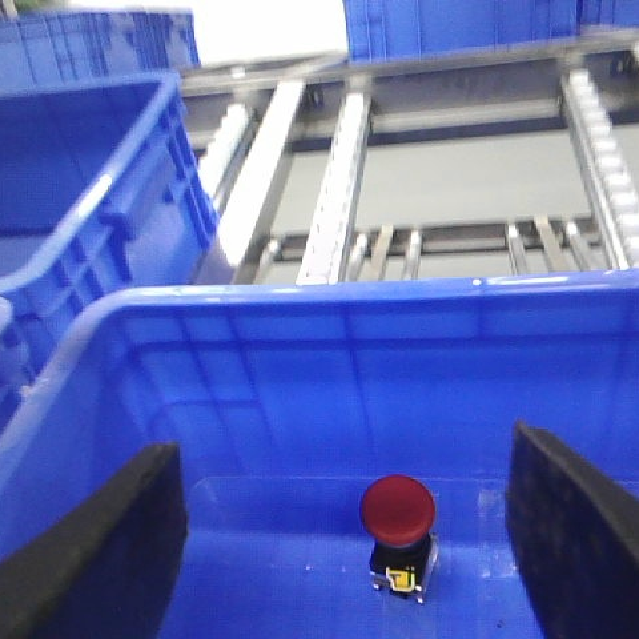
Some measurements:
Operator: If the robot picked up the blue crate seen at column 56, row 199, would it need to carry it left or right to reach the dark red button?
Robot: right
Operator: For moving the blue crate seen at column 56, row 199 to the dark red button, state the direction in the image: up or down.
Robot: down
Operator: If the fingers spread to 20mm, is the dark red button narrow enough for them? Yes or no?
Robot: no
